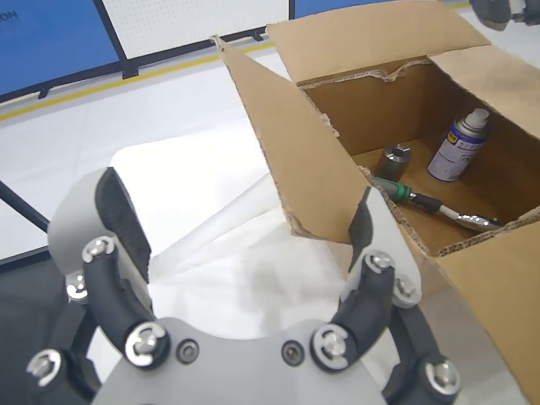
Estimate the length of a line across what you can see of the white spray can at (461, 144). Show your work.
True span ≈ 4.4 cm
Opposite edges: (447, 134), (475, 155)
Apparent span = √((475 − 447)² + (155 − 134)²) = 35 px
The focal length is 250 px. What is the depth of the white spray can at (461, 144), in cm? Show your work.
Depth = focal length × true span ÷ apparent span = 250 × 4.4 ÷ 35 = 31.4 cm
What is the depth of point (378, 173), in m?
0.35
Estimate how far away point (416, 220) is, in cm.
33.0
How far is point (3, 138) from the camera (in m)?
1.70
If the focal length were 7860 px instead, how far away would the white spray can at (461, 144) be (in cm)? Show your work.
Depth = focal length × true span ÷ apparent span = 7860 × 4.4 ÷ 35 = 988.1 cm
